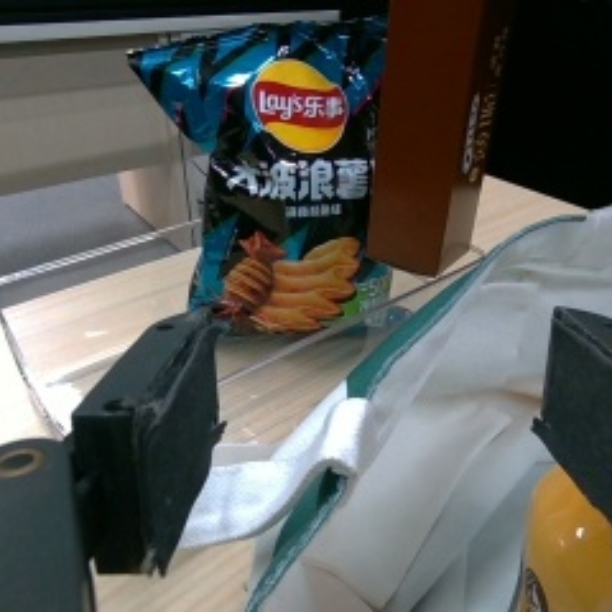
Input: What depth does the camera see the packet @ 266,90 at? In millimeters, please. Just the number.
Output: 302
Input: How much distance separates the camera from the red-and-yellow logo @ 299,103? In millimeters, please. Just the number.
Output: 310
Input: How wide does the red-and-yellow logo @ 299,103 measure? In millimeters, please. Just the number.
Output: 55
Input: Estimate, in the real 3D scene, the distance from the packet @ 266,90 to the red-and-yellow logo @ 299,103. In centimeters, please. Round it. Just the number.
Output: 2
